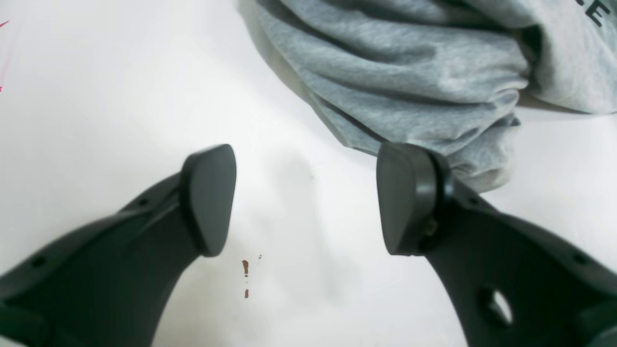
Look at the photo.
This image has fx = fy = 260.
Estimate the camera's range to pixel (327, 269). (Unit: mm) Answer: Approx. 173 millimetres.
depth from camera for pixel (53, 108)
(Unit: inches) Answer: Approx. 8.8 inches.
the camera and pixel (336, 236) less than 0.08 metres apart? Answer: No.
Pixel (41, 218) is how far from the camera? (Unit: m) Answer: Approx. 0.191 metres.
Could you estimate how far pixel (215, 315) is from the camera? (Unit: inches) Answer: Approx. 6.5 inches.
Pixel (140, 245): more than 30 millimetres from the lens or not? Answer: Yes.
